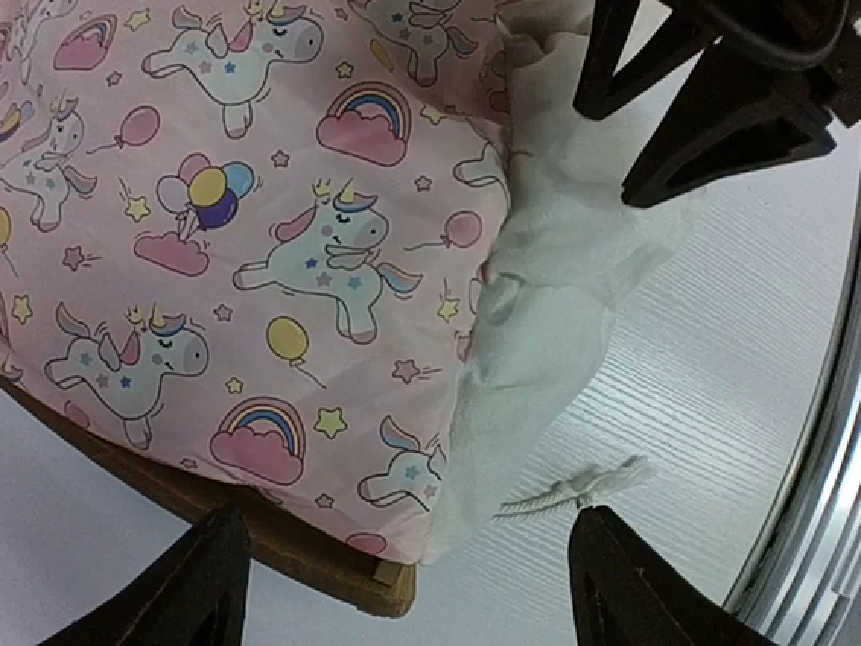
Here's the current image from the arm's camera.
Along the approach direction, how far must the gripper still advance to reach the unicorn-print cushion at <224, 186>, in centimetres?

11.4 centimetres.

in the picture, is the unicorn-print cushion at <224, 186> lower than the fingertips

No.

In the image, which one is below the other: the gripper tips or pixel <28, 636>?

Pixel <28, 636>.

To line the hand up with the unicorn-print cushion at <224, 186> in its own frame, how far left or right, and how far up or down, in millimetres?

Left 69 millimetres, up 39 millimetres.

